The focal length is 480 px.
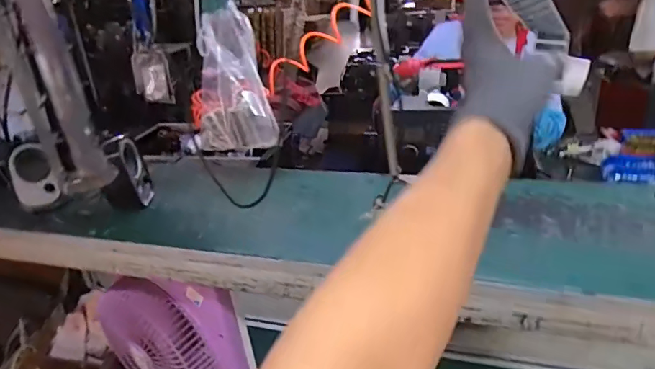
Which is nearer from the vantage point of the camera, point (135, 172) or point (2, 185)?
point (135, 172)

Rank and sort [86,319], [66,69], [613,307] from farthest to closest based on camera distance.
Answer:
[86,319] > [613,307] > [66,69]

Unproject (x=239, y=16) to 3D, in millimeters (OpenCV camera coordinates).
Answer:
(-166, -312, 879)

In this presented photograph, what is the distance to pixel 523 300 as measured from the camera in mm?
543

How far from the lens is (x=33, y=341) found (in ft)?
3.350

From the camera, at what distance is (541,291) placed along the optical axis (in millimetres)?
537

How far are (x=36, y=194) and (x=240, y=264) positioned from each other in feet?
1.331

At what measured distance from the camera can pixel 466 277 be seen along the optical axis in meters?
0.278

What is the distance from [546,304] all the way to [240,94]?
0.627 metres

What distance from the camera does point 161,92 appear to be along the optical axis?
4.374 ft

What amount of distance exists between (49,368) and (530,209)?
0.979m

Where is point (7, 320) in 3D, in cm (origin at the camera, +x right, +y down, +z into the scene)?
(-75.0, 31.8, 107.4)

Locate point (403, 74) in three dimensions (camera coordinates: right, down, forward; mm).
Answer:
(208, -305, 1331)

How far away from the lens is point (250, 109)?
895mm

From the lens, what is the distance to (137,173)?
31.10 inches

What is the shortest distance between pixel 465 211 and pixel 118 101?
6.670 ft

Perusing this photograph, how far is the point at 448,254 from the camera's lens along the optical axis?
25.9 centimetres

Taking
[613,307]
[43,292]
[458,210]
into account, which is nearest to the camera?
[458,210]

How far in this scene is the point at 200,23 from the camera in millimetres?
869

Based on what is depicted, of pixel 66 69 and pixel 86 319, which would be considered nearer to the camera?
pixel 66 69

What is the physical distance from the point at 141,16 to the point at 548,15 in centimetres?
118.7

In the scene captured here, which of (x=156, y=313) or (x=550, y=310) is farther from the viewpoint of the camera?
(x=156, y=313)

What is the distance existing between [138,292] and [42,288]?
548 millimetres
